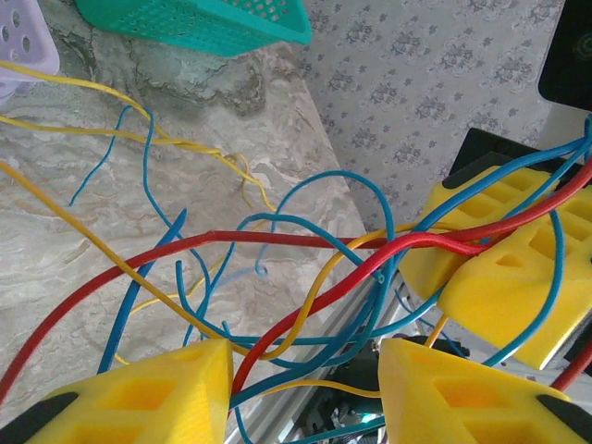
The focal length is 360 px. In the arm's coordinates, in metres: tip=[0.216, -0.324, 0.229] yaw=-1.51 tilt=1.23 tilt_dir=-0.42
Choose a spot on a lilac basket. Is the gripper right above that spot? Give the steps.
Lilac basket: pixel (28, 45)
Where the gripper would land: (11, 400)
Gap right in the picture ≈ -0.078 m (as if seen from straight overhead; perspective puts the point's pixel right of the landing spot)
Gap up in the picture ≈ 0.167 m
Picture right, in the arm's axes = (cos(yaw), sin(yaw)) = (cos(-1.51), sin(-1.51)) = (0.061, -0.998)
Picture up, in the arm's axes = (-sin(yaw), cos(yaw)) = (0.998, 0.061)
Move = gap right * picture right + gap up * picture up = -0.078 * (0.061, -0.998) + 0.167 * (0.998, 0.061) = (0.162, 0.088) m
New position = tip + move = (0.216, -0.324) + (0.162, 0.088) = (0.378, -0.236) m
Length of the move = sqrt(0.162^2 + 0.088^2) = 0.184 m
Lined up (within 0.02 m)? 0.184 >= 0.02, so no
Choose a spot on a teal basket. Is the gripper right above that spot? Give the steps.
Teal basket: pixel (181, 18)
Where the gripper would land: (11, 400)
Gap right in the picture ≈ -0.003 m
Gap up in the picture ≈ 0.302 m
Picture right, in the arm's axes = (cos(yaw), sin(yaw)) = (cos(-1.51), sin(-1.51)) = (0.061, -0.998)
Picture up, in the arm's axes = (-sin(yaw), cos(yaw)) = (0.998, 0.061)
Move = gap right * picture right + gap up * picture up = -0.003 * (0.061, -0.998) + 0.302 * (0.998, 0.061) = (0.301, 0.021) m
New position = tip + move = (0.216, -0.324) + (0.301, 0.021) = (0.517, -0.303) m
Length of the move = sqrt(0.301^2 + 0.021^2) = 0.302 m
Lined up (within 0.02 m)? 0.302 >= 0.02, so no
